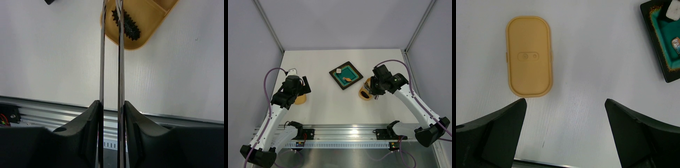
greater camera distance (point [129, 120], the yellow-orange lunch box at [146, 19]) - the yellow-orange lunch box at [146, 19]
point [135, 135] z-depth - 71 mm
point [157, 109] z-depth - 354 mm
